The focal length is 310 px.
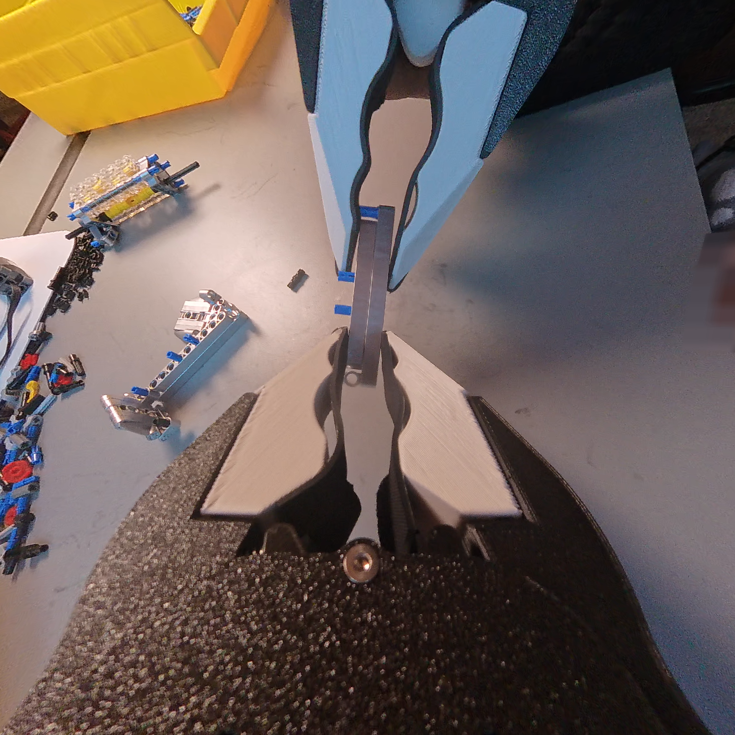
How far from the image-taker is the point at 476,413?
0.09m

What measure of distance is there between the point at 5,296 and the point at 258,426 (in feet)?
1.36

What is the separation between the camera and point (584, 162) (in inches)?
7.50

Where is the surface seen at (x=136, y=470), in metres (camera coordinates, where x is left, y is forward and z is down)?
(0.159, 0.212, 0.071)

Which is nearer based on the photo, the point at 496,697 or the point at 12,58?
the point at 496,697

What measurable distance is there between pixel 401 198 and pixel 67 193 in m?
0.42

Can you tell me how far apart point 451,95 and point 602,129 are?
15.1 centimetres

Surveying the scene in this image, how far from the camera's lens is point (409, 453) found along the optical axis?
0.253 ft

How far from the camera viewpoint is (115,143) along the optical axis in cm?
37.1

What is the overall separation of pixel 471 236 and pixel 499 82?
0.09 metres

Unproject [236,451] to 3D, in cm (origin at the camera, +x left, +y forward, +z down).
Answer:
(3.3, 7.7, 2.1)

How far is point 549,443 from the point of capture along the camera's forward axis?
14.9 cm

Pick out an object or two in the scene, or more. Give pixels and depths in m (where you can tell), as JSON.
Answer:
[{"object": "yellow bin", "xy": [120, 59], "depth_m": 0.303}, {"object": "clear-and-yellow assembly", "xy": [123, 191]}, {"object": "grey table", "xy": [557, 278], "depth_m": 0.173}]

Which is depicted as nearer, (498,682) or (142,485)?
(498,682)

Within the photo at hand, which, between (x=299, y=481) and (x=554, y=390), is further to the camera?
(x=554, y=390)

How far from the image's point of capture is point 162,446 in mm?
212

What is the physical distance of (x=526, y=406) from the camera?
0.515ft

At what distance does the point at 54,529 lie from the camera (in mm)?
215
